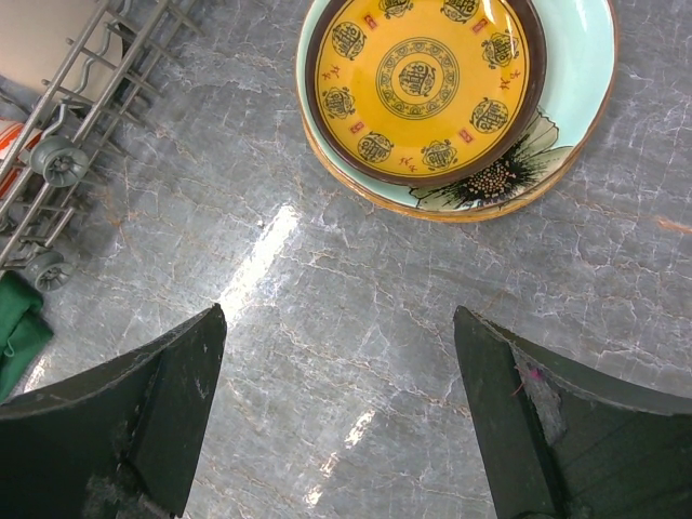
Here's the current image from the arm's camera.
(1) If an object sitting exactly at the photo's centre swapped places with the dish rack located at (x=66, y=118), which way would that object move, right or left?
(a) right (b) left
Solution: (b) left
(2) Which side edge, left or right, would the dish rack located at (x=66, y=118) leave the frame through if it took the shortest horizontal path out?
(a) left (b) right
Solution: (a) left
